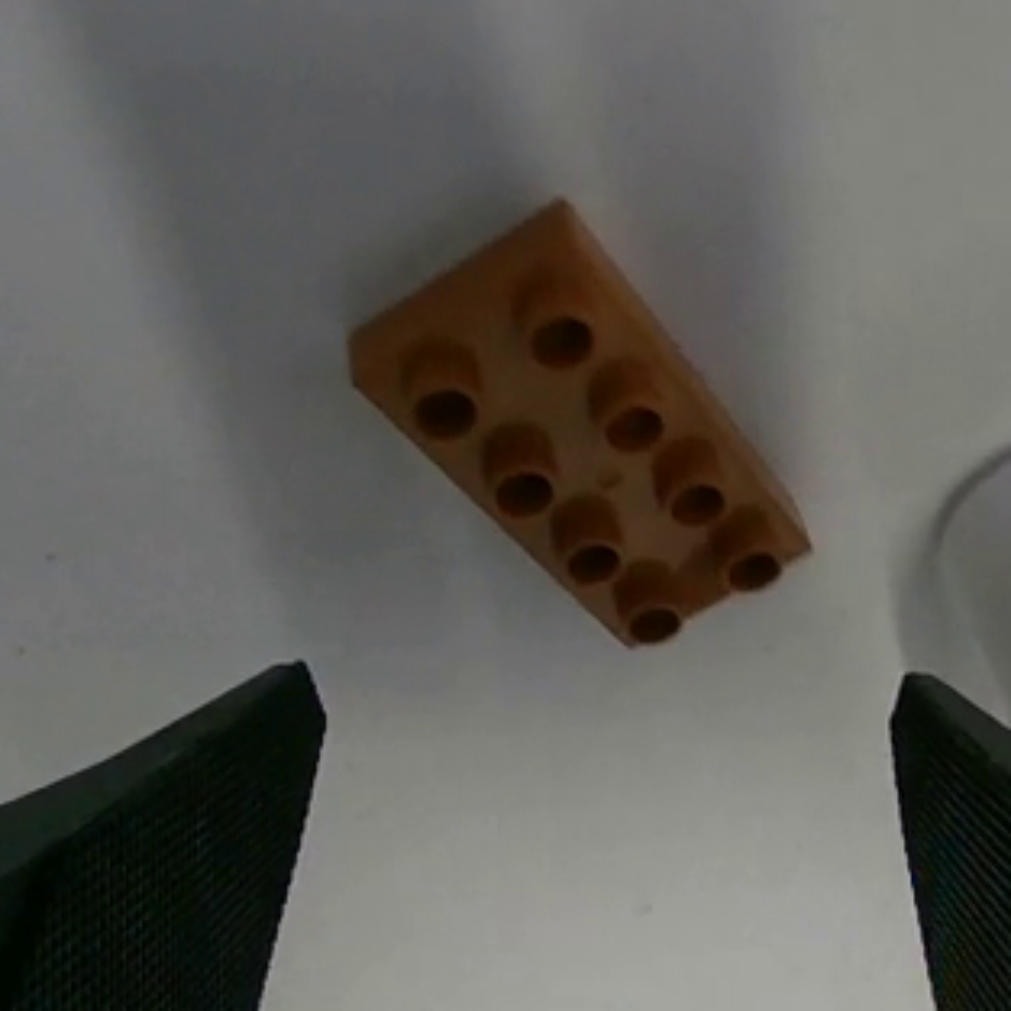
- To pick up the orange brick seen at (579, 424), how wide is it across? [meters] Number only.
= 0.03
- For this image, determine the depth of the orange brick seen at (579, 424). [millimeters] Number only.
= 154
